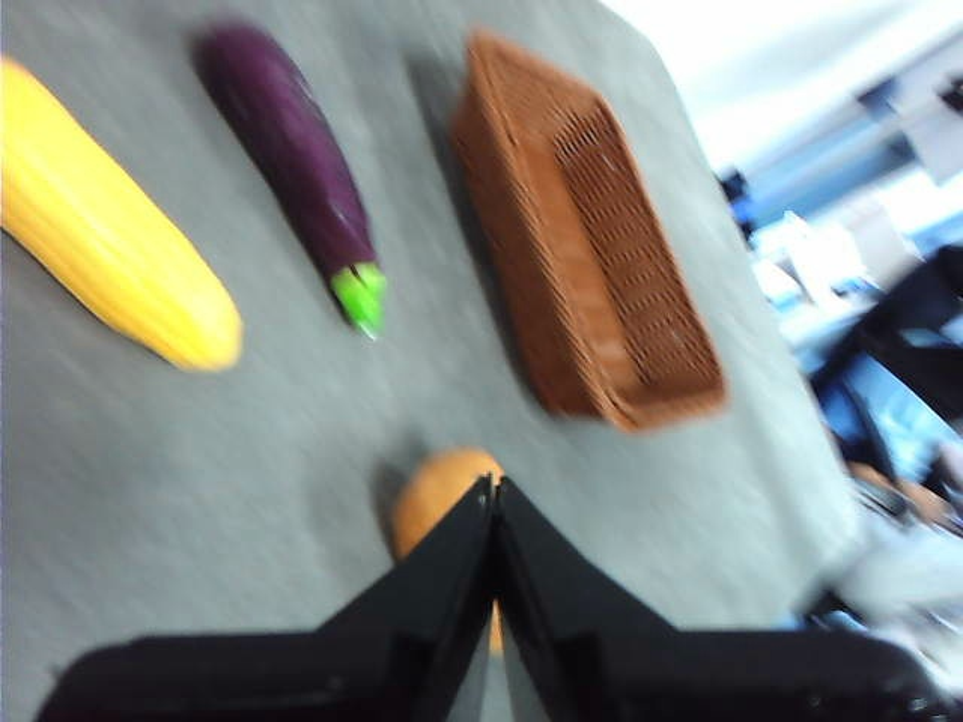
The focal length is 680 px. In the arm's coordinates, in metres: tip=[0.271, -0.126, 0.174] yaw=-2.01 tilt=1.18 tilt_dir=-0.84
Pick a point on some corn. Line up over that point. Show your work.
Corn: pixel (106, 242)
Spot straight below the gripper: (154, 668)
Error right in the picture: about -0.069 m
Error up in the picture: about 0.119 m
Picture right, in the arm's axes = (cos(yaw), sin(yaw)) = (cos(-2.01), sin(-2.01)) = (-0.425, -0.905)
Picture up, in the arm's axes = (-sin(yaw), cos(yaw)) = (0.905, -0.425)
Move = error right * picture right + error up * picture up = -0.069 * (-0.425, -0.905) + 0.119 * (0.905, -0.425) = (0.137, 0.012) m
Goal = tip + move = (0.271, -0.126) + (0.137, 0.012) = (0.408, -0.114) m
Distance to move = sqrt(0.137^2 + 0.012^2) = 0.138 m
Already lined up (within 0.02 m)? 0.138 >= 0.02, so no
